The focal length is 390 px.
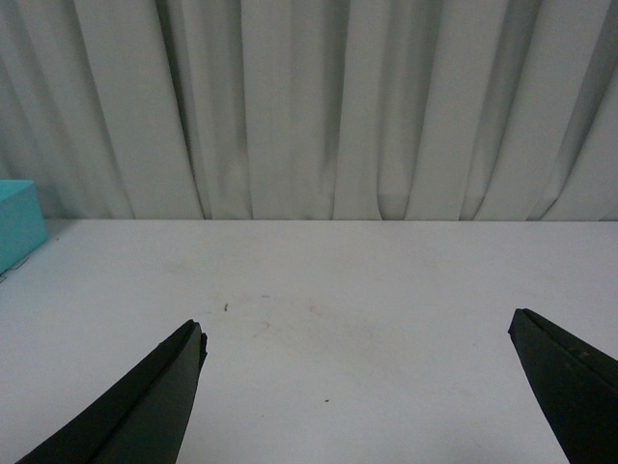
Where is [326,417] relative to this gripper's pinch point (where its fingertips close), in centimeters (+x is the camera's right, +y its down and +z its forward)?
(0.9, 14.6, 25.7)

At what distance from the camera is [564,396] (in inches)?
3.22

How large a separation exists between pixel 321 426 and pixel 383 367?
3.77 inches

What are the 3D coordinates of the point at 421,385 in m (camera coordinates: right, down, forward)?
(0.114, 0.150, 0.388)

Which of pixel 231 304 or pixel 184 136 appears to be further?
pixel 184 136

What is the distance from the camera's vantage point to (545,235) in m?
0.651

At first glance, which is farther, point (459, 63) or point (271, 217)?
point (271, 217)

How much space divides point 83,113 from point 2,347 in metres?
0.334

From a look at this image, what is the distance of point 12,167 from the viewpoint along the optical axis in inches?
24.41

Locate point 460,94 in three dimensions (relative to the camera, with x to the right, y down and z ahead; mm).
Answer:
(210, -198, 532)

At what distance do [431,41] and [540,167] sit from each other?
0.259m

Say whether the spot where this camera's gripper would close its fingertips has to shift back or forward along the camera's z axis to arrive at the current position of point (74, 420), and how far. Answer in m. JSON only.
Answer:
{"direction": "back", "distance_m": 0.034}

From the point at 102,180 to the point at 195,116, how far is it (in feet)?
0.643

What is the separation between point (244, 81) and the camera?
0.529 metres

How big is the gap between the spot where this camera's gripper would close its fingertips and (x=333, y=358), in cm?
33.6

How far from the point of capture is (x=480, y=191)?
634 millimetres

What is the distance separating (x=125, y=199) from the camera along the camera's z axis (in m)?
0.649

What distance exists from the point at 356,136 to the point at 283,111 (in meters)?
0.114

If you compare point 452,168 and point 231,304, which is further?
point 452,168

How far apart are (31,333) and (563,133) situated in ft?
2.489

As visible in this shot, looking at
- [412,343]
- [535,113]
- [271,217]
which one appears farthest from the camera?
[271,217]

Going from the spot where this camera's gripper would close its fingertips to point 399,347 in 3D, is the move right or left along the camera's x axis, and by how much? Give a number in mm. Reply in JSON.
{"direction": "right", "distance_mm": 93}

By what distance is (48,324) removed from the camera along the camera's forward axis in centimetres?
46.3

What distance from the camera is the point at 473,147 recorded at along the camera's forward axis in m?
0.594

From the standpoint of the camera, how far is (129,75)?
52.8cm

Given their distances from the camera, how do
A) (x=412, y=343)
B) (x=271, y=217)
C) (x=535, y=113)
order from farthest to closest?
(x=271, y=217)
(x=535, y=113)
(x=412, y=343)

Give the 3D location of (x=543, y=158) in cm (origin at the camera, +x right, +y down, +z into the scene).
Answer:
(35.6, -12.0, 58.0)
